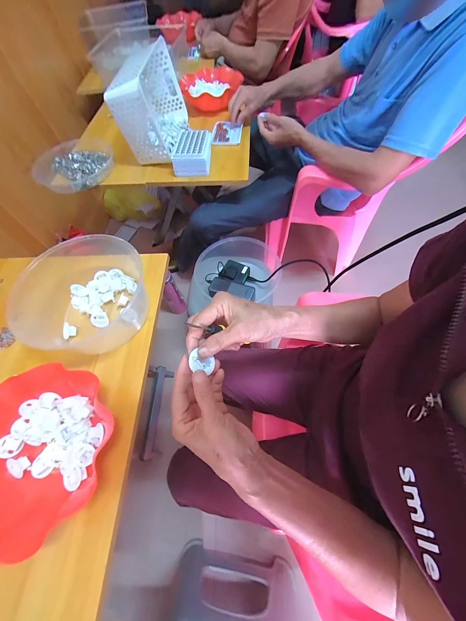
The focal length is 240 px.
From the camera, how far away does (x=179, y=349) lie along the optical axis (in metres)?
1.065

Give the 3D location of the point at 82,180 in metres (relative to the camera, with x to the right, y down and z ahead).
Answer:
(-0.422, -0.365, 0.666)

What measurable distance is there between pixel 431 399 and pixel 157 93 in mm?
1078

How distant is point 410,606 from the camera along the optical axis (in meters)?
0.209

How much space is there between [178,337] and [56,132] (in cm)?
98.8

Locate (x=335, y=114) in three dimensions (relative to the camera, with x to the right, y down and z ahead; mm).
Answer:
(317, -607, 735)

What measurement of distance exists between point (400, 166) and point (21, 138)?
1260 millimetres

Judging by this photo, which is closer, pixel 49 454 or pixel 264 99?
pixel 49 454

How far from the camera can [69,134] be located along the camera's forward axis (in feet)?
3.374

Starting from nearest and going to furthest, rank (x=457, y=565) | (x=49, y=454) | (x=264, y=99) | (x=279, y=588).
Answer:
1. (x=457, y=565)
2. (x=49, y=454)
3. (x=279, y=588)
4. (x=264, y=99)

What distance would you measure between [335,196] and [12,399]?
0.949 metres

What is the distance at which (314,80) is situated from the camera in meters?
0.779

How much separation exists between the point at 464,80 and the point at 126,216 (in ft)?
4.369

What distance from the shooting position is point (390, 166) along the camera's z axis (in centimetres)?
57.6

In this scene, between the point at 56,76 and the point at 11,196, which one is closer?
the point at 11,196

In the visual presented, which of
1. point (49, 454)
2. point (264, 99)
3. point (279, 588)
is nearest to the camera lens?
point (49, 454)

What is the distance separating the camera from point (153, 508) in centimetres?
76.6

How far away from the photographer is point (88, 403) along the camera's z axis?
1.252 feet

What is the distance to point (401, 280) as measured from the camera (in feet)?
3.324

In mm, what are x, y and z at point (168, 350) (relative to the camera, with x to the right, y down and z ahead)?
(-285, 178, 1048)

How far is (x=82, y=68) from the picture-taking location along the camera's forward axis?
1098 mm

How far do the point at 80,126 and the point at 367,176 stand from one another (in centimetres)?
121.9
